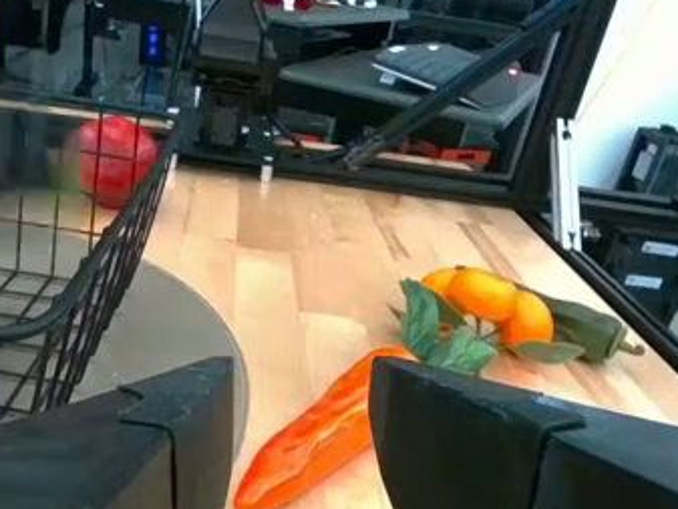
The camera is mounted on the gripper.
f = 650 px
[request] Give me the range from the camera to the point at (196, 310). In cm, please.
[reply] 46.5 cm
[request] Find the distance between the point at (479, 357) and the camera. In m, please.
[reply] 0.441 m
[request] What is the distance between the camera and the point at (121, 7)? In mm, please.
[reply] 1080 mm
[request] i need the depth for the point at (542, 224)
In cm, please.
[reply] 77.6 cm
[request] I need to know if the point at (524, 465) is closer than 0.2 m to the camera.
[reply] yes
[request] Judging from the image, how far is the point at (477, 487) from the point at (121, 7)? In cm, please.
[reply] 116.6 cm
